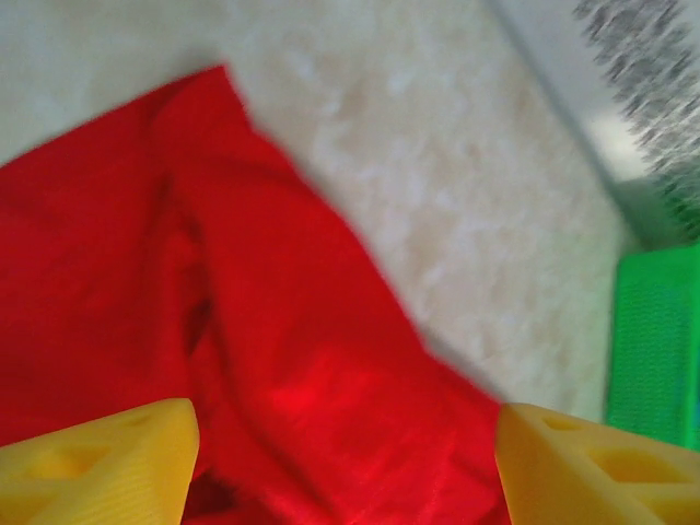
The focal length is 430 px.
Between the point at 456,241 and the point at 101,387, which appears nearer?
the point at 101,387

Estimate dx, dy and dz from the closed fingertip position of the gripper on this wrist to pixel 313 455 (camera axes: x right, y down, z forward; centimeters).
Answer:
(-1.5, 5.8, 11.4)

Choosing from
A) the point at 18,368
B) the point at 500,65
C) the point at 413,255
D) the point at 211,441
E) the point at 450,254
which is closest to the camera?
the point at 18,368

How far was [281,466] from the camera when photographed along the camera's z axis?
20.6cm

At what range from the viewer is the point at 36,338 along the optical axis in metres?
0.163

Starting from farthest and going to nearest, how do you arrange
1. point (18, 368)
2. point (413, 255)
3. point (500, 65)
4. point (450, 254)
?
point (500, 65) → point (450, 254) → point (413, 255) → point (18, 368)

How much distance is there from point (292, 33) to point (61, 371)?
198 millimetres

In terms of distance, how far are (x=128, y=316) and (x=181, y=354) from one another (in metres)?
0.027

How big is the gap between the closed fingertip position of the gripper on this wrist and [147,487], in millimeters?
40

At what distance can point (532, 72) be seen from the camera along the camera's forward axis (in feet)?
1.329

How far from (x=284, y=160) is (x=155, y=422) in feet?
0.515

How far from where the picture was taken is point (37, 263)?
0.536 feet

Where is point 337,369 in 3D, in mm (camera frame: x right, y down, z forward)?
(-3, 51, 215)

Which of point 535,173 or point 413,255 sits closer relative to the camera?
point 413,255

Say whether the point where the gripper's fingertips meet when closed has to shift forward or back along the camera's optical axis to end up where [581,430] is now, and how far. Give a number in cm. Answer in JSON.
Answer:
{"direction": "back", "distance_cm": 1.7}

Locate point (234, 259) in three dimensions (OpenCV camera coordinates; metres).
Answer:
(-0.049, -0.003, 0.195)

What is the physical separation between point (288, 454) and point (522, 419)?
14.9 centimetres

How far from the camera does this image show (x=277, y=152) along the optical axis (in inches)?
8.25

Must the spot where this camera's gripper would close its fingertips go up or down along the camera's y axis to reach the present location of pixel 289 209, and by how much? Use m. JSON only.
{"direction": "up", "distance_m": 0.062}

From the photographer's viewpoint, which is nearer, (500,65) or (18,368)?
(18,368)

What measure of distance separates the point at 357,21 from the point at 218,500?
0.902 feet

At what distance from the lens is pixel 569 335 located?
1.608 feet

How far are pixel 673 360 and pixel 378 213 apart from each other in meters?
0.448

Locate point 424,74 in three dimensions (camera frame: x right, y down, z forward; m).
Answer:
(0.059, -0.136, 0.305)

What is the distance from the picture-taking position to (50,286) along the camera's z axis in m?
0.166

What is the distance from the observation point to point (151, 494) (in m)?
0.074

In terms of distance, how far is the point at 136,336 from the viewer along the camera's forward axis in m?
0.180
